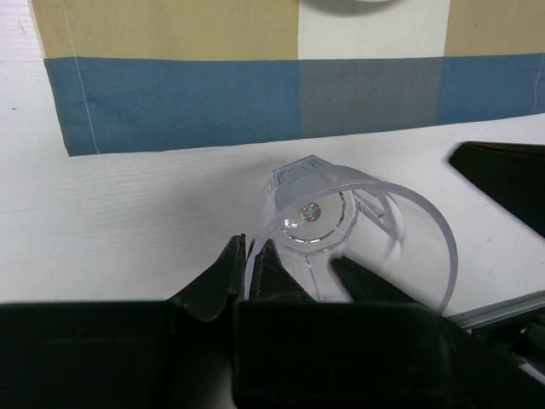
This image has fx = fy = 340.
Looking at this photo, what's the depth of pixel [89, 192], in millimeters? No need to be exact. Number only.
260
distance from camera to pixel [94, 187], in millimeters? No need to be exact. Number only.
260
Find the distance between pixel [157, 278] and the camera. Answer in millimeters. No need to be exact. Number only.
303
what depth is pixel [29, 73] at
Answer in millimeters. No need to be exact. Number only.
222
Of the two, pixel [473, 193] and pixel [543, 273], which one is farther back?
pixel [543, 273]
